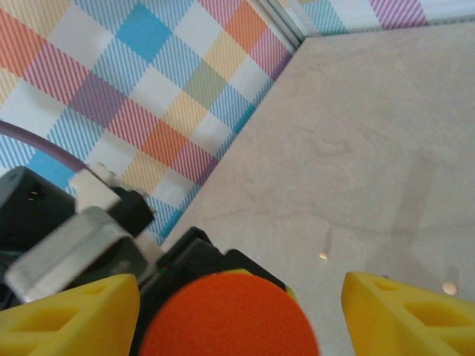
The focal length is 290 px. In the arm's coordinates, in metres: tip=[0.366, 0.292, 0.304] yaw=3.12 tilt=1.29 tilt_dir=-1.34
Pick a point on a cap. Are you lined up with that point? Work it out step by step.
Cap: pixel (226, 315)
Where the gripper would land, going straight down: (238, 288)
Gap right in the picture ≈ -0.001 m
Gap up in the picture ≈ -0.009 m
Picture right, in the arm's axes = (cos(yaw), sin(yaw)) = (cos(3.12), sin(3.12)) = (-1.000, 0.022)
Picture up, in the arm's axes = (-sin(yaw), cos(yaw)) = (-0.022, -1.000)
Move = gap right * picture right + gap up * picture up = -0.001 * (-1.000, 0.022) + (-0.009) * (-0.022, -1.000) = (0.001, 0.009) m
New position = tip + move = (0.366, 0.292) + (0.001, 0.009) = (0.367, 0.301) m
Distance to move = sqrt(0.001^2 + 0.009^2) = 0.009 m
Lined up (within 0.02 m)? 0.009 < 0.02, so yes
